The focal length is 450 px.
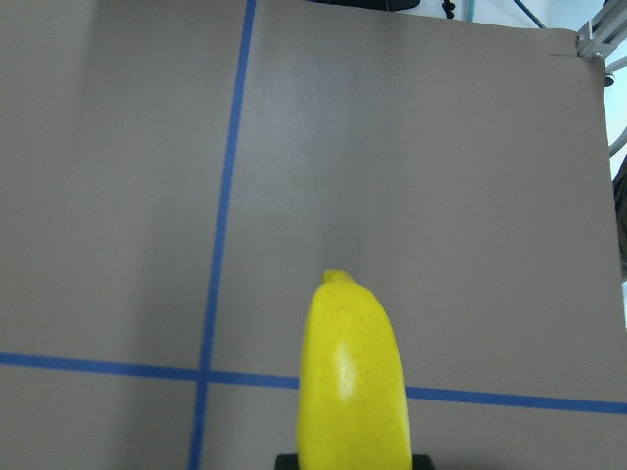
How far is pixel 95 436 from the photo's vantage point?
0.385m

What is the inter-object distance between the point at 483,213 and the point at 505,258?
0.158 ft

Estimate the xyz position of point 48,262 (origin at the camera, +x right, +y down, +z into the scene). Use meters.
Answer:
(-0.244, 0.027, 0.415)

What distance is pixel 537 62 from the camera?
1.635ft

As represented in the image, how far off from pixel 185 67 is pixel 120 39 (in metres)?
0.075

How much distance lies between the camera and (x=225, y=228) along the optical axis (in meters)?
0.434

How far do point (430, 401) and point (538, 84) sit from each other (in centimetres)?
35.5

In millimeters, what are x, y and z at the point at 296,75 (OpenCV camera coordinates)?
(-18, -166, 476)

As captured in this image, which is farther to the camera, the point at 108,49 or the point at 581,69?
the point at 581,69

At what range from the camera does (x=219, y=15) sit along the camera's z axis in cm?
48.7

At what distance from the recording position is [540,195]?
46.4cm

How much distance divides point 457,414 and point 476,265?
0.140 m

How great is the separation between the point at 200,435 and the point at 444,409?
0.714ft

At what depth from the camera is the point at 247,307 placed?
418mm

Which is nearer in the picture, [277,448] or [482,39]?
[277,448]

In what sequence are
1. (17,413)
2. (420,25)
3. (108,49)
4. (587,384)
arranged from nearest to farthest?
(17,413)
(587,384)
(108,49)
(420,25)

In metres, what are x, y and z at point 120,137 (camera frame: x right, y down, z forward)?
(-0.191, -0.095, 0.448)

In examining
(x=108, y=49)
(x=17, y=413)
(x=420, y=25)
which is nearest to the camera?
(x=17, y=413)

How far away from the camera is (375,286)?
16.96 inches

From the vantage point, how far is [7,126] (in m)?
0.443

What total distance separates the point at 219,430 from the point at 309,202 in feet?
0.730

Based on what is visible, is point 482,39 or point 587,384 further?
point 482,39

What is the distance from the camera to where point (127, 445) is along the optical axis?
385mm
